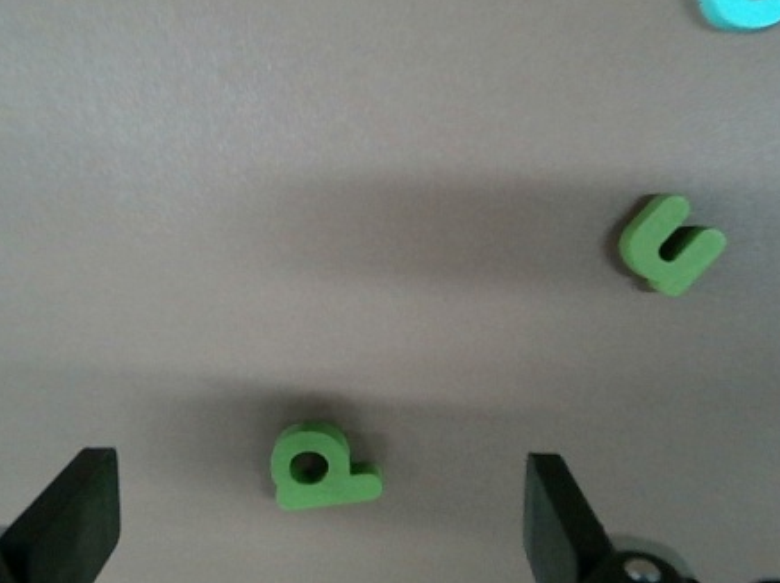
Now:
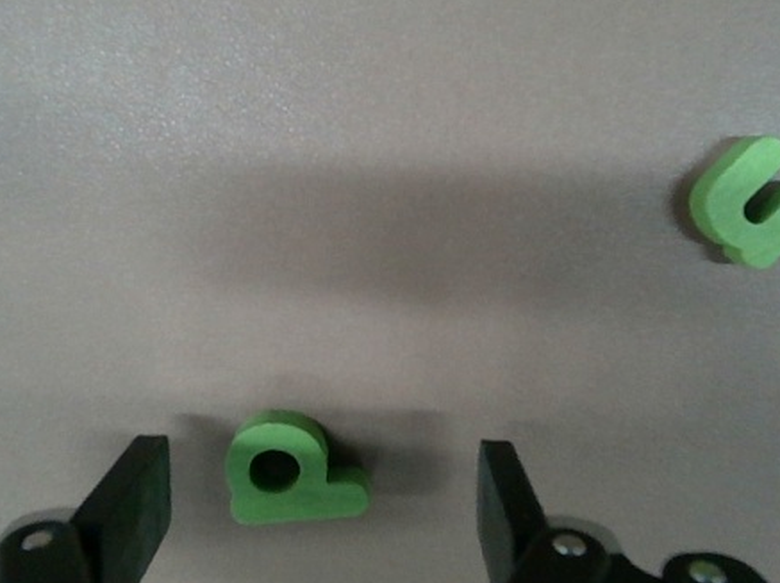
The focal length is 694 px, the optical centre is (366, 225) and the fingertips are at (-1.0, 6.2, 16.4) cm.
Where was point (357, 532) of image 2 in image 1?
[375, 511]
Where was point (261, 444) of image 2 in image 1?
[297, 448]
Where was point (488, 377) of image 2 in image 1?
[470, 377]
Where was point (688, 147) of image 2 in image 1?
[615, 203]
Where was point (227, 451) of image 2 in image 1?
[269, 451]
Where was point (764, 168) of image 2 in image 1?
[673, 219]
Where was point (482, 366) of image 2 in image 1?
[464, 368]
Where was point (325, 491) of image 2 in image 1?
[348, 482]
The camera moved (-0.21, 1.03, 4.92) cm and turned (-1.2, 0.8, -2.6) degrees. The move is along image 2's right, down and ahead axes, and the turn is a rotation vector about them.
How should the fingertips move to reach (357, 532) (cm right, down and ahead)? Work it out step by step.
Match in image 1: (375, 511)
Lens distortion: small
Corrected for the turn = (375, 511) rotated by (1.2, -0.8, 2.6) degrees = (353, 494)
Parallax in y = 494 - 532 = -38 px
Pixels from centre = 494 - 225 = 269 px
Depth = (focal length × move down - pixels from centre × move ahead) / parallax = (694 × 1.03 - 269 × 4.92) / (-38) = (714.82 - 1323.48) / (-38) = -608.66 / (-38) = 16.0 cm
Right of the camera = (x - centre x) × depth / focal length = (357 - 366) × 16.0 / 694 = -0.2 cm
Down from the camera = (y - centre y) × depth / focal length = (532 - 225) × 16.0 / 694 = 7.1 cm
From the fingertips = (right, down, depth) - fingertips = (-0.2, 7.1, 16.0) - (-1.0, 6.2, 16.4) = (0.8, 0.9, -0.4) cm
Would the fingertips close on that exact spot? yes
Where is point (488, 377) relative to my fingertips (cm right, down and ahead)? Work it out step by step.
Match in image 1: (470, 377)
Lens distortion: small
Corrected for the turn = (470, 377) rotated by (1.2, -0.8, 2.6) degrees = (453, 366)
Parallax in x = 453 - 488 = -35 px
Pixels from centre = 453 - 366 = 87 px
Depth = (focal length × move right - pixels from centre × move ahead) / parallax = (694 × (-0.21) - 87 × 4.92) / (-35) = (-145.74 - 428.04) / (-35) = -573.78 / (-35) = 16.4 cm
Right of the camera = (x - centre x) × depth / focal length = (488 - 366) × 16.4 / 694 = 2.9 cm
Down from the camera = (y - centre y) × depth / focal length = (377 - 225) × 16.4 / 694 = 3.6 cm
From the fingertips = (right, down, depth) - fingertips = (2.9, 3.6, 16.4) - (-1.0, 6.2, 16.4) = (3.9, -2.6, 0.0) cm
Would the fingertips close on that exact spot? no
